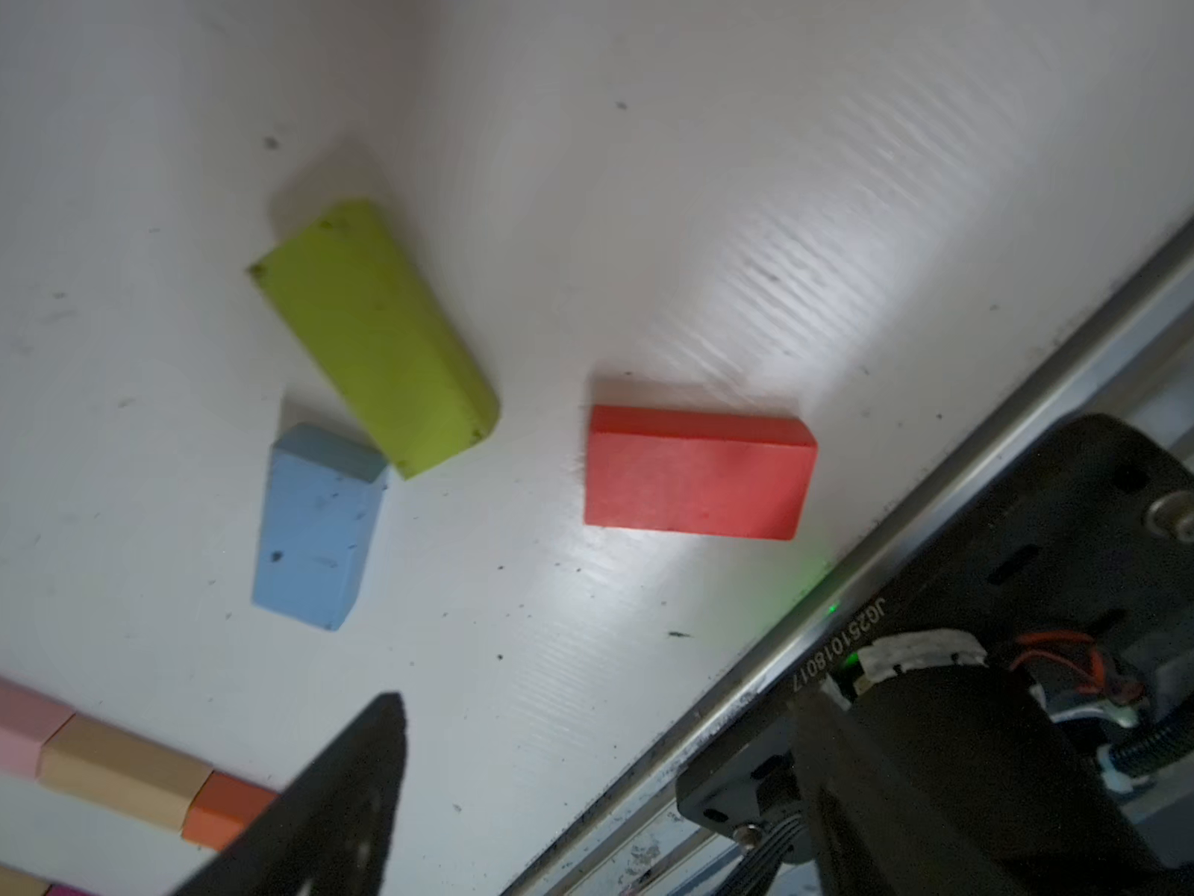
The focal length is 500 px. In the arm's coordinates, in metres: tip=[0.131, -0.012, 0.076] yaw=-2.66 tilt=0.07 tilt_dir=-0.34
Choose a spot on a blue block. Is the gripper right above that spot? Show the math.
Blue block: pixel (327, 474)
Going straight down, the gripper lands at: (606, 535)
Gap right in the image ≈ -0.080 m
Gap up in the image ≈ 0.018 m
Image right, in the arm's axes = (cos(yaw), sin(yaw)) = (cos(-2.66), sin(-2.66)) = (-0.886, -0.463)
Image up, in the arm's axes = (-sin(yaw), cos(yaw)) = (0.463, -0.886)
Move = gap right * image right + gap up * image up = -0.080 * (-0.886, -0.463) + 0.018 * (0.463, -0.886) = (0.079, 0.021) m
Goal = tip + move = (0.131, -0.012) + (0.079, 0.021) = (0.210, 0.009) m
Distance to move = sqrt(0.079^2 + 0.021^2) = 0.082 m
Lined up (within 0.02 m)? 0.082 >= 0.02, so no
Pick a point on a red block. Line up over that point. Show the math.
Red block: pixel (710, 474)
Going straight down, the gripper lands at: (606, 535)
Gap right in the image ≈ 0.029 m
Gap up in the image ≈ 0.020 m
Image right, in the arm's axes = (cos(yaw), sin(yaw)) = (cos(-2.66), sin(-2.66)) = (-0.886, -0.463)
Image up, in the arm's axes = (-sin(yaw), cos(yaw)) = (0.463, -0.886)
Move = gap right * image right + gap up * image up = 0.029 * (-0.886, -0.463) + 0.020 * (0.463, -0.886) = (-0.016, -0.031) m
Goal = tip + move = (0.131, -0.012) + (-0.016, -0.031) = (0.115, -0.043) m
Distance to move = sqrt((-0.016)^2 + (-0.031)^2) = 0.035 m
Lined up before moving (within 0.02 m)? 0.035 >= 0.02, so no
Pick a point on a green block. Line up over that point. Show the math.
Green block: pixel (337, 278)
Going straight down, the gripper lands at: (606, 535)
Gap right in the image ≈ -0.065 m
Gap up in the image ≈ 0.069 m
Image right, in the arm's axes = (cos(yaw), sin(yaw)) = (cos(-2.66), sin(-2.66)) = (-0.886, -0.463)
Image up, in the arm's axes = (-sin(yaw), cos(yaw)) = (0.463, -0.886)
Move = gap right * image right + gap up * image up = -0.065 * (-0.886, -0.463) + 0.069 * (0.463, -0.886) = (0.090, -0.031) m
Goal = tip + move = (0.131, -0.012) + (0.090, -0.031) = (0.221, -0.043) m
Distance to move = sqrt(0.090^2 + (-0.031)^2) = 0.095 m
Lined up before moving (within 0.02 m)? 0.095 >= 0.02, so no
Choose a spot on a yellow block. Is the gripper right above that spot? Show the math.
Yellow block: pixel (103, 767)
Going straight down, the gripper lands at: (606, 535)
Gap right in the image ≈ -0.209 m
Gap up in the image ≈ -0.119 m
Image right, in the arm's axes = (cos(yaw), sin(yaw)) = (cos(-2.66), sin(-2.66)) = (-0.886, -0.463)
Image up, in the arm's axes = (-sin(yaw), cos(yaw)) = (0.463, -0.886)
Move = gap right * image right + gap up * image up = -0.209 * (-0.886, -0.463) + (-0.119) * (0.463, -0.886) = (0.130, 0.202) m
Goal = tip + move = (0.131, -0.012) + (0.130, 0.202) = (0.261, 0.190) m
Distance to move = sqrt(0.130^2 + 0.202^2) = 0.240 m
Lined up (within 0.02 m)? 0.240 >= 0.02, so no
